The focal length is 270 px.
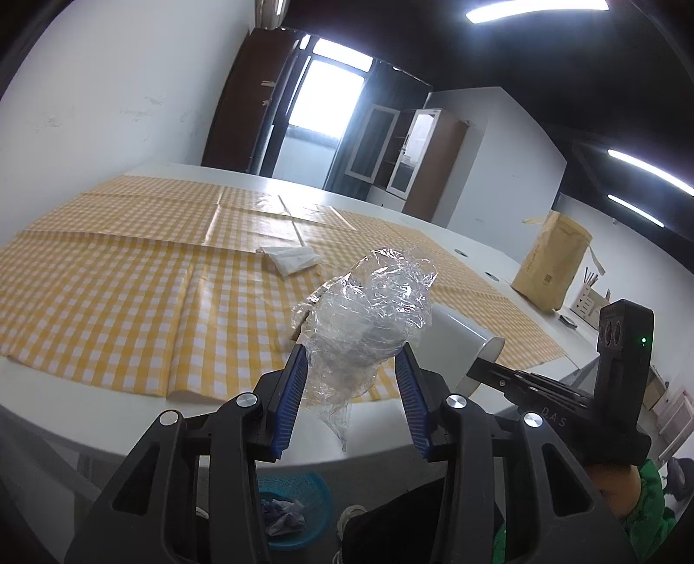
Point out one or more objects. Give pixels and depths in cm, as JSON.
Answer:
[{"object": "wrap", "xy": [368, 321], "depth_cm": 11.8}]

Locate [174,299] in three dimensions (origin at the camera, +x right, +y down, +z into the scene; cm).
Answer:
(-19.5, 1.3, 24.8)

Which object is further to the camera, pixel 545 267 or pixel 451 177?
pixel 451 177

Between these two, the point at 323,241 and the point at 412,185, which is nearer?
the point at 323,241

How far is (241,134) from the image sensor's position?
1.969 m

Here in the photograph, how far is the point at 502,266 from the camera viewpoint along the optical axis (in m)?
1.229

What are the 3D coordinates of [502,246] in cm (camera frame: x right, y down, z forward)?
(192.9, -52.1, 296.9)

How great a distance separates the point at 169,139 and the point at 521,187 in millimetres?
3483

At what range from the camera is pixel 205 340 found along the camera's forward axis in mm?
218

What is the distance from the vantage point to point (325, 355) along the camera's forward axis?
125 millimetres

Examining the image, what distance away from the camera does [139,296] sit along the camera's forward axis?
0.228 metres

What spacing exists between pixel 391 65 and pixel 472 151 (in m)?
1.829

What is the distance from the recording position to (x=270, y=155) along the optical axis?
3.129 m

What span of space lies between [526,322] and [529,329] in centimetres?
4.9

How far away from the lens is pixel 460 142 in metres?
2.441

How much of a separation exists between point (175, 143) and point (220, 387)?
63.30 inches

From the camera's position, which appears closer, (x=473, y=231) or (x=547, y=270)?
(x=547, y=270)

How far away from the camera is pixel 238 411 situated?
7.0cm
